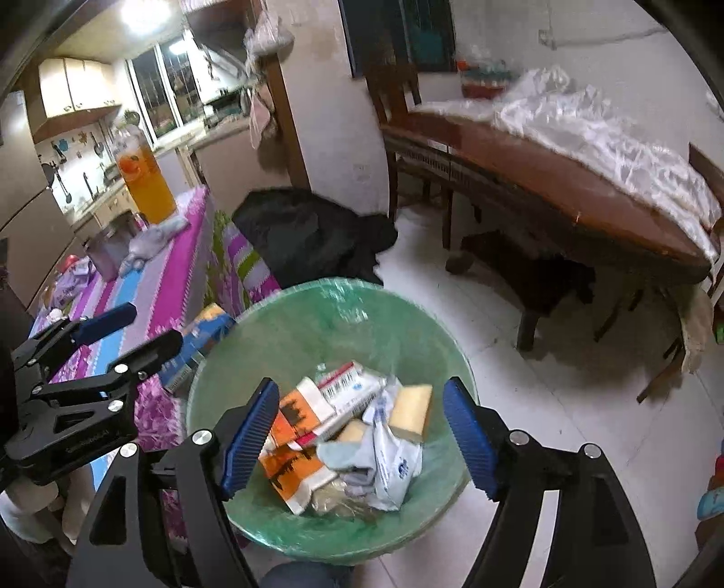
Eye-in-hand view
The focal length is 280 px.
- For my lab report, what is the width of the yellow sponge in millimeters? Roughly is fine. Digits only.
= 30
